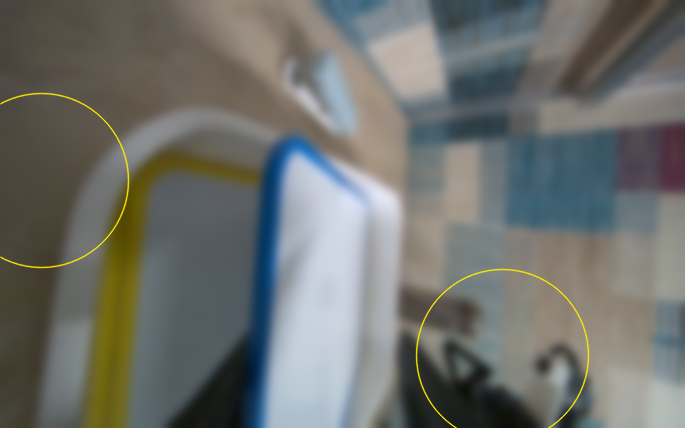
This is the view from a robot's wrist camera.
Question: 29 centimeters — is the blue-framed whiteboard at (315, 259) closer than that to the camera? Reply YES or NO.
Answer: YES

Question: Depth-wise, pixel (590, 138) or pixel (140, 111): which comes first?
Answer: Pixel (140, 111)

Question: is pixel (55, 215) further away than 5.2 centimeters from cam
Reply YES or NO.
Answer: YES

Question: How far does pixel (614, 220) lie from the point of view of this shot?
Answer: 53 centimeters

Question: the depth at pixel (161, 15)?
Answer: 14 centimeters

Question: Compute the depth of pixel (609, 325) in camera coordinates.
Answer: 53 centimeters

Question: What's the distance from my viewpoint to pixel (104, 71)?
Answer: 12 centimeters

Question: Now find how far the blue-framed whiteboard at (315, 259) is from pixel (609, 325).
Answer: 78 centimeters

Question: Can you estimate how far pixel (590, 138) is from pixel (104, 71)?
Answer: 83 centimeters

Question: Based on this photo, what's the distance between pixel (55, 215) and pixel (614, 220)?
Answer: 86 centimeters

